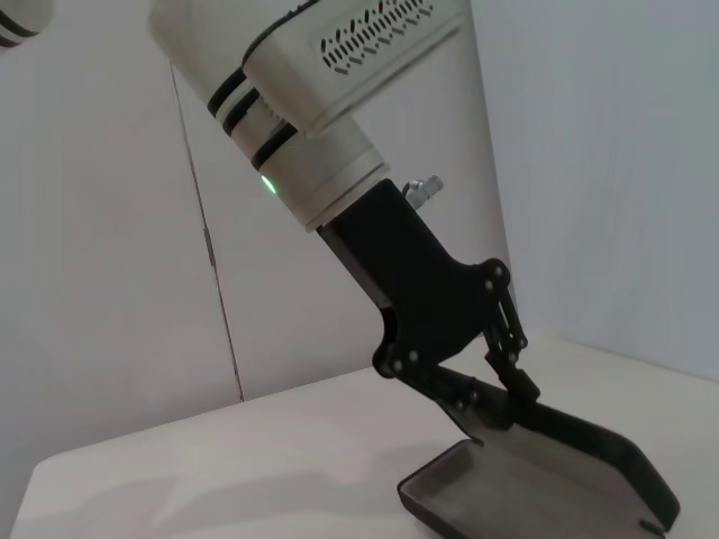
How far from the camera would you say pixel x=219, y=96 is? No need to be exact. roughly 31 centimetres
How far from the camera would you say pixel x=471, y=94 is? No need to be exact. roughly 80 centimetres
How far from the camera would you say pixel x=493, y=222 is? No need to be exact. roughly 84 centimetres
